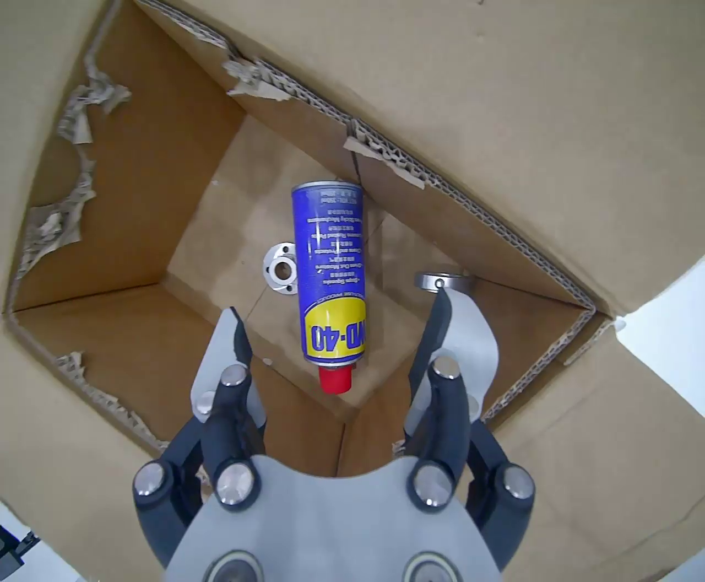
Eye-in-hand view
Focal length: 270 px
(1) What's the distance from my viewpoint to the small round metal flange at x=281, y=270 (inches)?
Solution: 11.6 inches
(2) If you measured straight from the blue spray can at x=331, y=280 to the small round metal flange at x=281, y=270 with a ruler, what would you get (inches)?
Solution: 3.4 inches
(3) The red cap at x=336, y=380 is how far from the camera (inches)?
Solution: 10.1 inches
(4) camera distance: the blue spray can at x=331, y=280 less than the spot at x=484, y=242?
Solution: no
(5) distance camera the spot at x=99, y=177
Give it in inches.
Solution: 7.0 inches
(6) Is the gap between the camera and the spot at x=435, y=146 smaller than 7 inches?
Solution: yes
